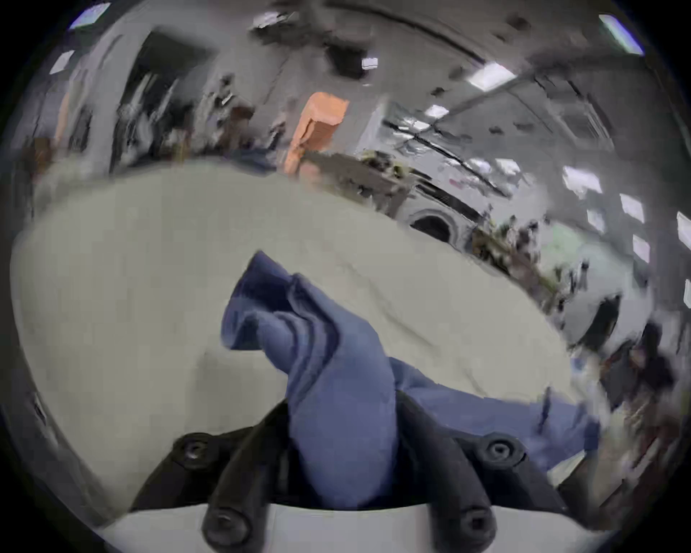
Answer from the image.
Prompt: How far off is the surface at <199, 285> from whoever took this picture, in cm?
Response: 21cm

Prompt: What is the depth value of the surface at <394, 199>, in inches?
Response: 58in

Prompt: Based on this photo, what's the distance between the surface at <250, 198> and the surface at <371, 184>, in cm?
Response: 114cm

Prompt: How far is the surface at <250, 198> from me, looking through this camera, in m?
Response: 0.48m

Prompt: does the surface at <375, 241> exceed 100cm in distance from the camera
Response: no

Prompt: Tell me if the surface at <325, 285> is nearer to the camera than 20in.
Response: yes

